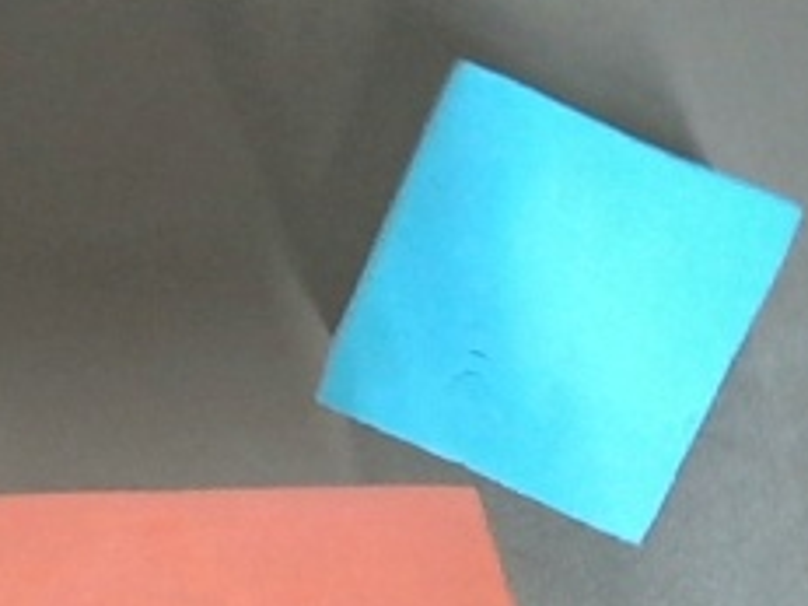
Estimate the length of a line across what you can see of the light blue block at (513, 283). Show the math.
True size ≈ 6.0 cm
Endpoints: (381, 224), (725, 380)
Size in the image = √((725 - 381)² + (380 - 224)²) = 378 px
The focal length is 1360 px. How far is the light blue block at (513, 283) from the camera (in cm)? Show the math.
Distance = focal length × true size / size in the image = 1360 × 6.0 / 378 = 21.6 cm
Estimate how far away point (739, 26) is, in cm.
26.2
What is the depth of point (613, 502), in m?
0.221
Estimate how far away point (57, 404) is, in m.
0.287
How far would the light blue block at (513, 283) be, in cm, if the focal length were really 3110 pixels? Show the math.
Distance = focal length × true size / size in the image = 3110 × 6.0 / 378 = 49.4 cm
